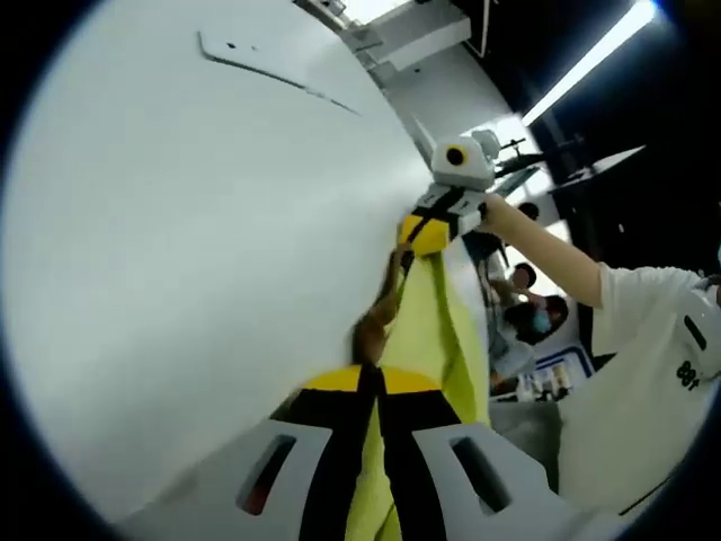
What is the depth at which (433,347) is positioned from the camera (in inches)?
7.67

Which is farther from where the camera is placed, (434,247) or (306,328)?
(434,247)

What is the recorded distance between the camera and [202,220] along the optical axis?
76 mm

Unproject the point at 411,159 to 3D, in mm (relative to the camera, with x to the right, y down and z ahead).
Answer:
(101, -255, 528)

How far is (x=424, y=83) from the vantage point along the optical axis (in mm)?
3553

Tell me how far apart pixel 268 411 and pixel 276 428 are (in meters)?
0.020

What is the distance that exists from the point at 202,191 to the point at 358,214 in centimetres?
12.8

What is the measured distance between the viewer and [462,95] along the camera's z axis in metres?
3.436

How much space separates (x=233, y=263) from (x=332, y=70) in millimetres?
408

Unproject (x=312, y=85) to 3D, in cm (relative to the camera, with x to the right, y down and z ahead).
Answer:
(-6.6, -20.9, 21.3)

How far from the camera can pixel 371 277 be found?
0.560ft

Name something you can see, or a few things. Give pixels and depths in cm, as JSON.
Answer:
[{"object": "white table", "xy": [192, 258], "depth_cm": 6.9}, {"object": "yellow garment", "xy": [434, 338], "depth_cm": 20.3}]

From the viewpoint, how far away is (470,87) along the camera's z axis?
332.0cm

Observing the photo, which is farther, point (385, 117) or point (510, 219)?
point (385, 117)

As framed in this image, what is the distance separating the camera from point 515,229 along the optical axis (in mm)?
322

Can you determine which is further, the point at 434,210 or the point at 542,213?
the point at 542,213

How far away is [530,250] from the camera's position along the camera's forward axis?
1.070 ft

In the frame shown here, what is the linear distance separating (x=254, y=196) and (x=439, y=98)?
4901mm
